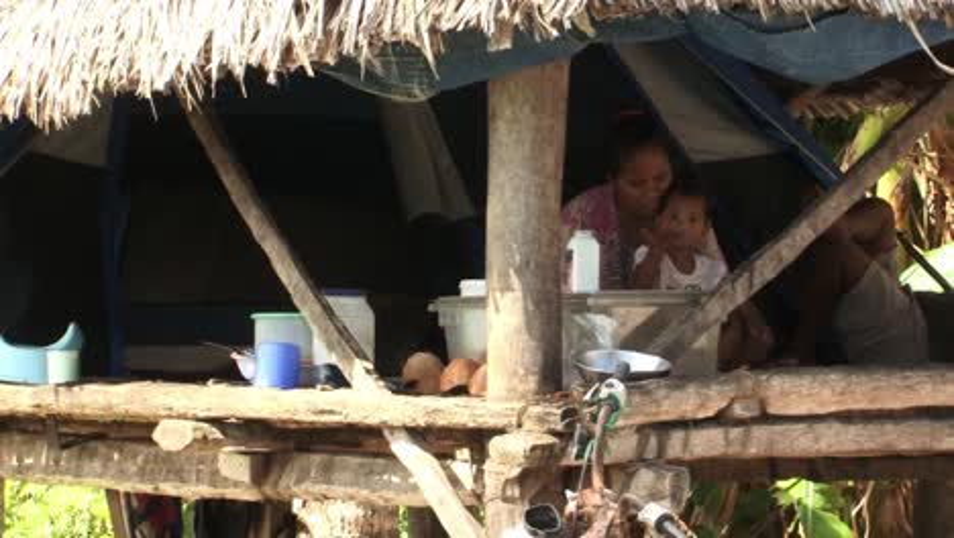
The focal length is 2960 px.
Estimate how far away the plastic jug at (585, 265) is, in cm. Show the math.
Endpoints: (583, 230), (584, 293)
True span: about 19.4 cm
Span in the image = sqrt((584 - 583)^2 + (293 - 230)^2) = 63 px
Depth = focal length * true span / span in the image = 2960 * 19.4 / 63 = 911.5 cm
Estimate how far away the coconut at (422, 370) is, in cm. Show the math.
Endpoints: (422, 351), (422, 394)
True span: about 13.6 cm
Span in the image = 394 - 351 = 43 px
Depth = focal length * true span / span in the image = 2960 * 13.6 / 43 = 936.2 cm
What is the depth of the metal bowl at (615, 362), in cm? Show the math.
Endpoints: (575, 365), (671, 364)
True span: about 27.9 cm
Span in the image = sqrt((671 - 575)^2 + (365 - 364)^2) = 96 px
Depth = focal length * true span / span in the image = 2960 * 27.9 / 96 = 860.2 cm
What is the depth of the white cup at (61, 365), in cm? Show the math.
Endpoints: (63, 350), (63, 383)
True span: about 11.8 cm
Span in the image = 383 - 350 = 33 px
Depth = focal length * true span / span in the image = 2960 * 11.8 / 33 = 1058.4 cm
